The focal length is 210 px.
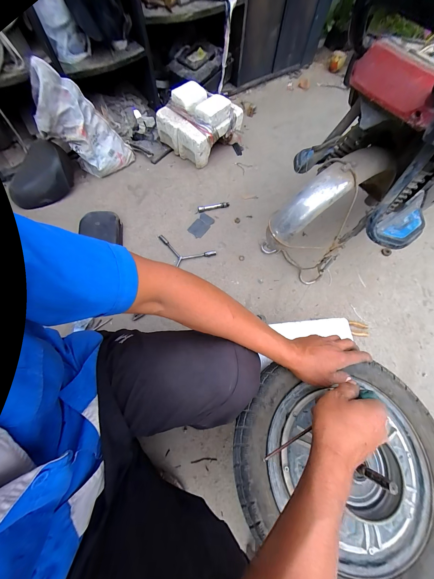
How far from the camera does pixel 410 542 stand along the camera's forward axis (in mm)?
324

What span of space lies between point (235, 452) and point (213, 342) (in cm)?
18.9

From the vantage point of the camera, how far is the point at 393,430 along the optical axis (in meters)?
0.364

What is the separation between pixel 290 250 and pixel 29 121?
120.8cm

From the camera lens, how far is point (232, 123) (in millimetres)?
1054

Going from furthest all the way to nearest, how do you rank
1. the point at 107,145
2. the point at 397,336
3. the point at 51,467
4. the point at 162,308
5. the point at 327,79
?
the point at 327,79 > the point at 107,145 > the point at 397,336 > the point at 162,308 > the point at 51,467

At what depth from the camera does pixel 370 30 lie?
30.3cm

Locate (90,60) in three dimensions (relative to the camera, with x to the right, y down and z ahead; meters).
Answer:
(-0.518, -0.936, 0.878)

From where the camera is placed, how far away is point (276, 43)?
149.8 cm

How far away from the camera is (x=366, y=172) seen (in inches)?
18.82

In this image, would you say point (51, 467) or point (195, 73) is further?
point (195, 73)

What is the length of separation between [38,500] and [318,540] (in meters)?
0.261

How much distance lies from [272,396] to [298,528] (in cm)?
17.6

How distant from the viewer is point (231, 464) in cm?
60.4

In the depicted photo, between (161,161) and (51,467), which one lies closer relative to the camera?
(51,467)

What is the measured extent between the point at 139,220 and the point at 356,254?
3.026 ft

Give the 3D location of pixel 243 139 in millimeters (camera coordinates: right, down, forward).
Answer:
(154, -860, 1230)

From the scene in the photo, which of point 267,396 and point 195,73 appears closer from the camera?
point 267,396

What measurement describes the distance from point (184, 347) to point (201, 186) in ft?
2.931

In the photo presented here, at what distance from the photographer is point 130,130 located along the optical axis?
109.5 cm

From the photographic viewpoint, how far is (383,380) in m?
0.401

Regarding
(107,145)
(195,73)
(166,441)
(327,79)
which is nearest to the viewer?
(166,441)

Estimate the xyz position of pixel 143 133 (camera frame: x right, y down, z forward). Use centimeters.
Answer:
(-39.5, -83.5, 115.1)
